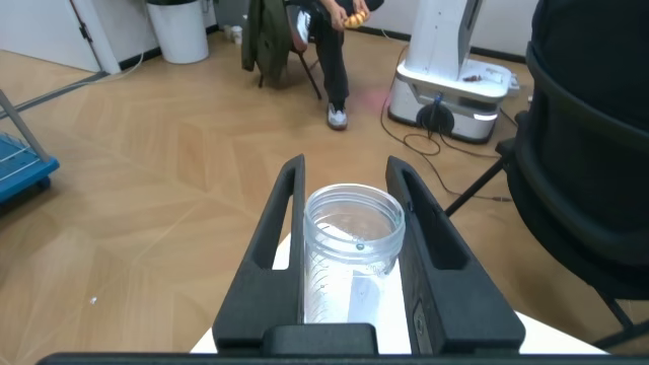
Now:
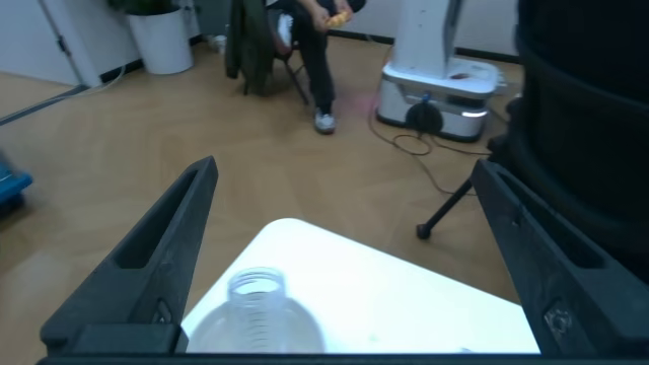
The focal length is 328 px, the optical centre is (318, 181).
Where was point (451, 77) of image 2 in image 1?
[464, 79]
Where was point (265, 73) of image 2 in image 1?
[280, 67]
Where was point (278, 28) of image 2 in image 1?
[296, 24]
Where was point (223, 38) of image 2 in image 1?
[240, 28]
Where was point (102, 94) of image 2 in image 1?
[122, 81]
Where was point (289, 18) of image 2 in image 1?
[307, 15]
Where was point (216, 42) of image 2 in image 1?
[232, 32]
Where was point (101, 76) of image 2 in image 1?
[121, 63]
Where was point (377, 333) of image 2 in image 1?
[391, 323]
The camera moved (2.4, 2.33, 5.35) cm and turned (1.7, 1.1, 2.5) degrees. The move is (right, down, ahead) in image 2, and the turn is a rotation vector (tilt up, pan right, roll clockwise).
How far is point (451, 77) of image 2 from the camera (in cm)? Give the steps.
Match in image 1: (464, 79)
Lens distortion: small
With the camera's turn undone = (464, 79) rotated by (-1.7, -1.1, -2.5) degrees = (451, 84)
Shift in y = 84 - 77 = 7 px, too small to triangulate
Estimated depth ≈ 165.8 cm
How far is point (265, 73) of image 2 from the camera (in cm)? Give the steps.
Match in image 1: (280, 67)
Lens distortion: small
With the camera's turn undone = (280, 67) rotated by (-1.7, -1.1, -2.5) degrees = (269, 79)
Shift in y = 79 - 73 = 6 px, too small to triangulate
Estimated depth ≈ 196.7 cm
